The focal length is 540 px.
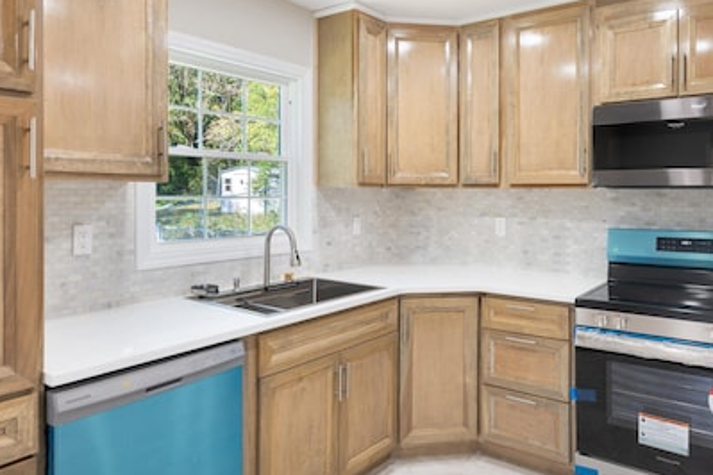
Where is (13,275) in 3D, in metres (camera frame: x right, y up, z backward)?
(-0.88, -0.10, -1.48)

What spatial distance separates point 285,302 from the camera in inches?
108

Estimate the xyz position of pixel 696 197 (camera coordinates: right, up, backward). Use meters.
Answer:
(1.82, 0.22, -2.72)

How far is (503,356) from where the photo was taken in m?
2.80

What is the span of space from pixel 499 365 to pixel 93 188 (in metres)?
2.09

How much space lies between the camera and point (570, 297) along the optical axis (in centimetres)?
254

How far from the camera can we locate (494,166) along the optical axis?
316cm

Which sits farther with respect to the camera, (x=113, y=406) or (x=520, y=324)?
(x=520, y=324)

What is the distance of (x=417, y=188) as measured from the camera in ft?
12.0

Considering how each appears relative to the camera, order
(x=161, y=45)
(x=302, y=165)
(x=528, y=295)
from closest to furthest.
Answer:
(x=161, y=45)
(x=528, y=295)
(x=302, y=165)

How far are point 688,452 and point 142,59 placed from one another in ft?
8.92

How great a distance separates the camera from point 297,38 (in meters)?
3.14

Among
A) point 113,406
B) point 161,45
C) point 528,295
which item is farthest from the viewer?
point 528,295

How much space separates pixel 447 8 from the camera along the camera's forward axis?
3.11 metres

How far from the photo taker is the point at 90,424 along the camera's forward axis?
1623 millimetres

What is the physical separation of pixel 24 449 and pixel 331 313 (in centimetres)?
121

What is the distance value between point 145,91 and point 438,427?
7.15ft

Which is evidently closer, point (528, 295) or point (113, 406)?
point (113, 406)

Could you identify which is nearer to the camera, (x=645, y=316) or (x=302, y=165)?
(x=645, y=316)

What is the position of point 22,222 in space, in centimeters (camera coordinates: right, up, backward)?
(-86, 4, -149)

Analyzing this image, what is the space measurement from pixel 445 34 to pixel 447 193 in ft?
3.42

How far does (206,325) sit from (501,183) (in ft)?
6.25

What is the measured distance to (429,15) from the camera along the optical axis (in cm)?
322
